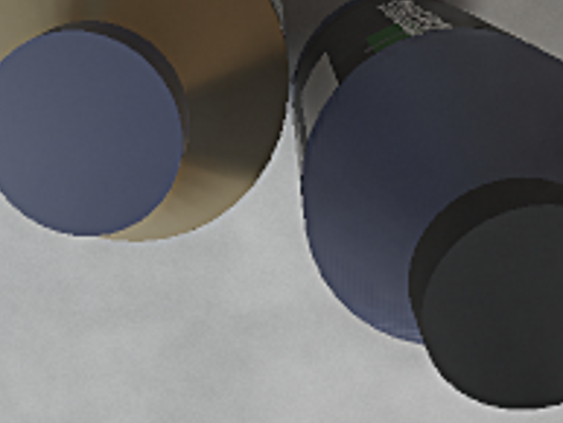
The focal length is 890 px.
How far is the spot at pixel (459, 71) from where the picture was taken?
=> 15.3 centimeters
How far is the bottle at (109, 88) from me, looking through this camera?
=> 12.8 centimeters
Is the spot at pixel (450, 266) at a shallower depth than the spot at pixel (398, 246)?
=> yep
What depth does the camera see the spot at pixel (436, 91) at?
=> 15.0 centimeters
